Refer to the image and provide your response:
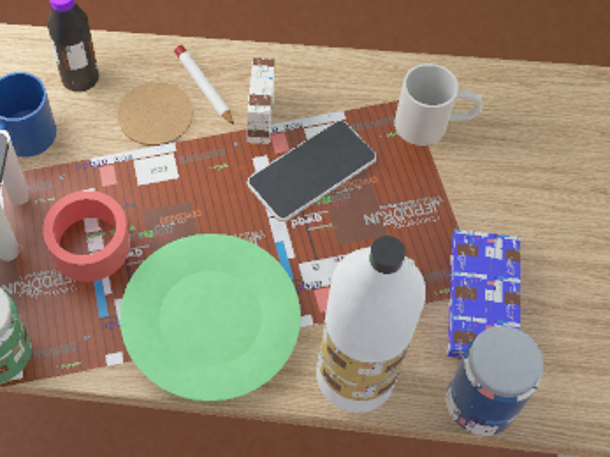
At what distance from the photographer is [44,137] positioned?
1.297 meters

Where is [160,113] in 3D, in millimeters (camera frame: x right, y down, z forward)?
(-189, -151, 1346)

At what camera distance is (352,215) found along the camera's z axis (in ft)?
4.243

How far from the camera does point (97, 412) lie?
6.038ft

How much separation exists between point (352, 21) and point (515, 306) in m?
1.199

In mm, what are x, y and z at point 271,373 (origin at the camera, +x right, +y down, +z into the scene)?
(-38, 163, 1176)

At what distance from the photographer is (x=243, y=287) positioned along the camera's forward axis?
123.5 cm

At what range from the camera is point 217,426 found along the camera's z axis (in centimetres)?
184.2

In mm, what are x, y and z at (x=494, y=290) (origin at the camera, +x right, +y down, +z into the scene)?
(216, 71, 1231)

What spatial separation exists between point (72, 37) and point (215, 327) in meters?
0.402

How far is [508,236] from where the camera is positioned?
1.266 metres

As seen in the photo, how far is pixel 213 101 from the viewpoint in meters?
1.351

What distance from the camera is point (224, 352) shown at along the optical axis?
1.195 metres

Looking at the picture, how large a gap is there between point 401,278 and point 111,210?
1.397 ft

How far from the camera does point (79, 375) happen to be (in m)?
1.178
